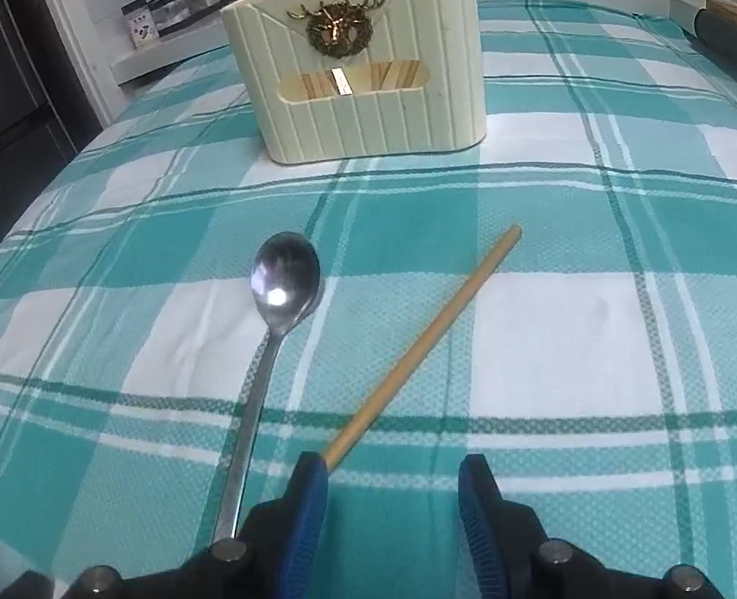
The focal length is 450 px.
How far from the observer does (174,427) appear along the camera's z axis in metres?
0.179

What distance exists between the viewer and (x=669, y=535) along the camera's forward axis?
0.109 m

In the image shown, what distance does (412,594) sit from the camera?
11.8cm

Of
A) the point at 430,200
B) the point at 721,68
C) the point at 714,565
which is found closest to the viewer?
the point at 714,565

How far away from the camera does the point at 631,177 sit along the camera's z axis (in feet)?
0.782

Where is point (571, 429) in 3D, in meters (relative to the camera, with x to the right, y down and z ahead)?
(0.073, 0.045, 0.145)

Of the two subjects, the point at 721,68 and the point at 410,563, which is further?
the point at 721,68

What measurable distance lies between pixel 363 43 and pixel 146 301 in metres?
0.198

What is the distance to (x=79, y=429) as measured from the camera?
0.625ft

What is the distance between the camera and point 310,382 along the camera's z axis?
7.21 inches

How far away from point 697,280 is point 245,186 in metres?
0.289

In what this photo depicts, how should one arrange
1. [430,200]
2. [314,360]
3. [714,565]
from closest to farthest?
[714,565]
[314,360]
[430,200]

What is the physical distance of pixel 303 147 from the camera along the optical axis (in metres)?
0.303

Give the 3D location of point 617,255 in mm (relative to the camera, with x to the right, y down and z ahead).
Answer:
(122, -24, 197)

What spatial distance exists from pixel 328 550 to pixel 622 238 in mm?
199

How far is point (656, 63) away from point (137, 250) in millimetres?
537

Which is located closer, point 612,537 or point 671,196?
point 612,537

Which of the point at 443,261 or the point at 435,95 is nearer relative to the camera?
the point at 443,261

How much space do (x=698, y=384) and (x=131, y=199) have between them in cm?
41.4

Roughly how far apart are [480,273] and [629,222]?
94 millimetres

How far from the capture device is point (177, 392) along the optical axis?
19.2 cm

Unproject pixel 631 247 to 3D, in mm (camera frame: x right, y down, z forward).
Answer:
(132, -29, 200)

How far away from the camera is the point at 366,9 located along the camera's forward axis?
221 mm
